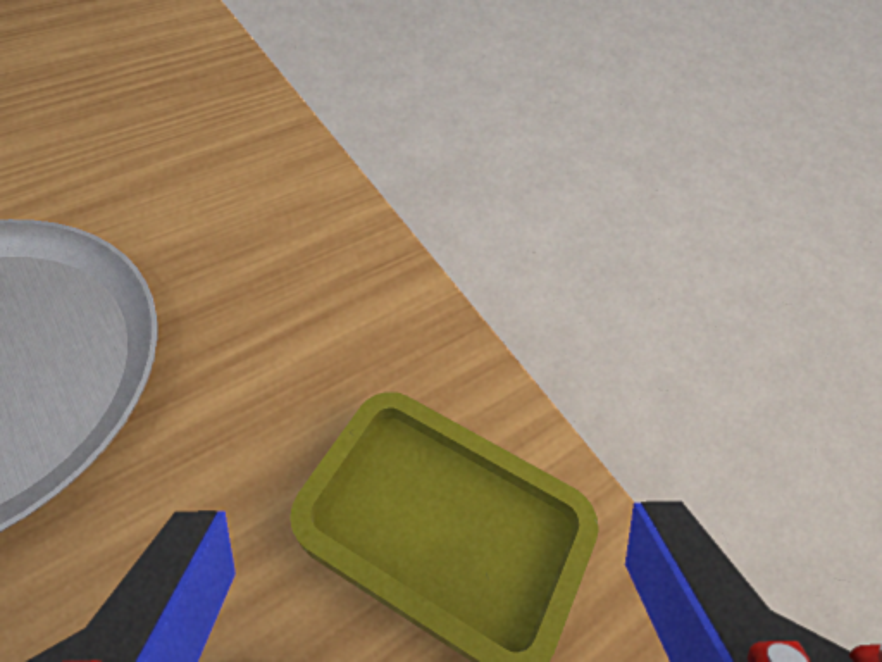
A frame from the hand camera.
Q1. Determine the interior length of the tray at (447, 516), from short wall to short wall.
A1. Approx. 8.4 centimeters.

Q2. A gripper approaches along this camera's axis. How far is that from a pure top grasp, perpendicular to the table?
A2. Approx. 33 deg.

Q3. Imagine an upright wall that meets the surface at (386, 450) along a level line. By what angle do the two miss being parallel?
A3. Approx. 90 deg.

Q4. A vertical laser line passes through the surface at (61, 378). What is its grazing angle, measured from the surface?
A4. Approx. 90 deg.

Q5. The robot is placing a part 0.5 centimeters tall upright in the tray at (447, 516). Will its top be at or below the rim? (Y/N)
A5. Y.

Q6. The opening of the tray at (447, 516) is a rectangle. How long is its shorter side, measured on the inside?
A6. Approx. 5.2 centimeters.

